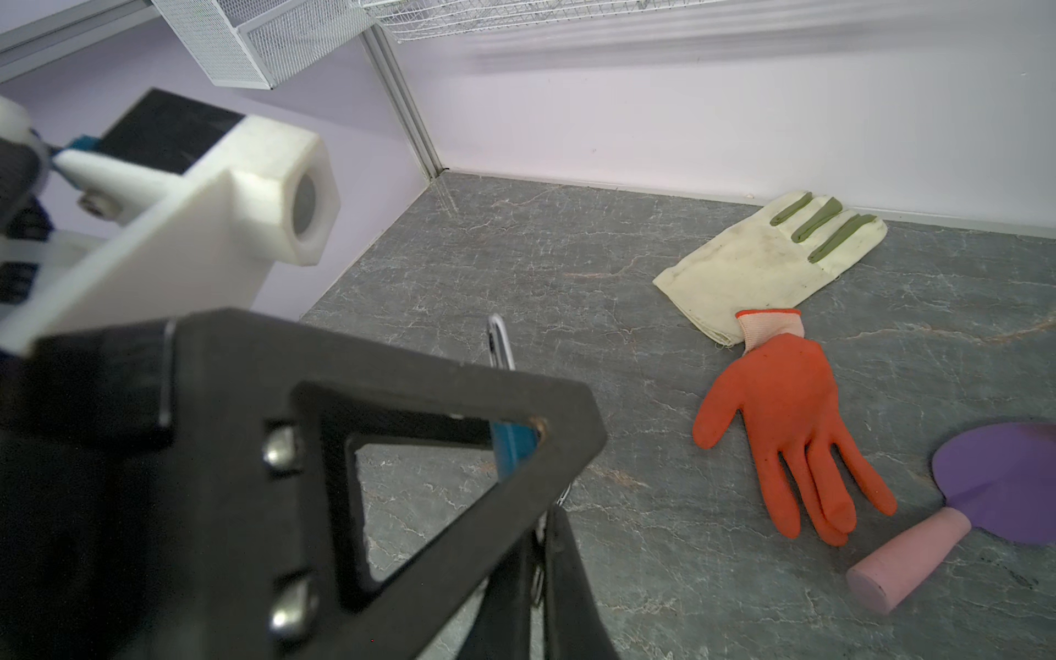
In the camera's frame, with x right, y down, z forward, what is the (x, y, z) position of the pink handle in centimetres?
[23.8, 15.8, 24.5]
